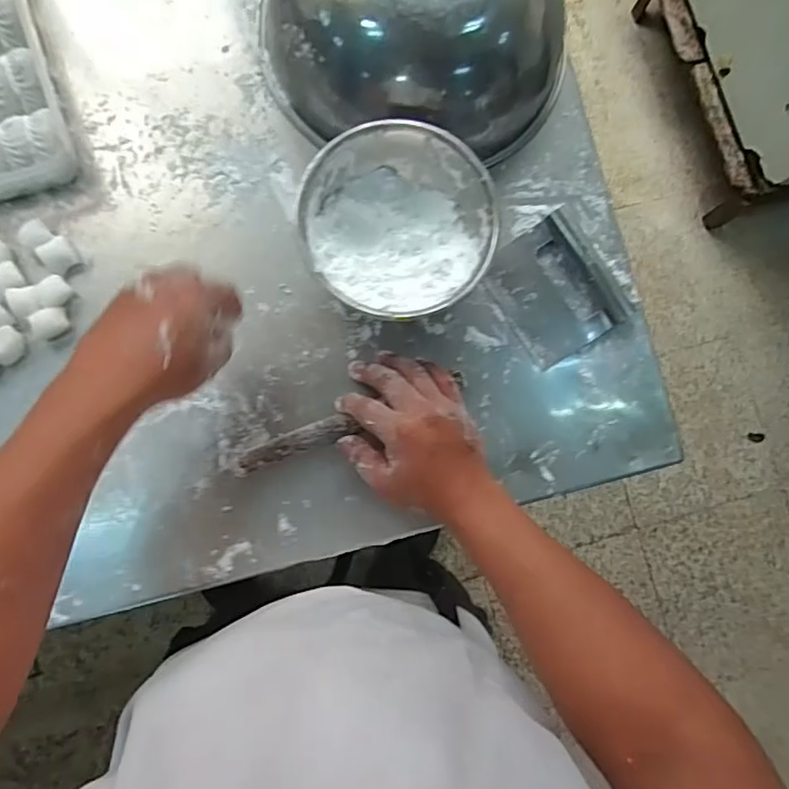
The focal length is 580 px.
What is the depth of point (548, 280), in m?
0.560
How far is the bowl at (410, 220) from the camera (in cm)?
52.9
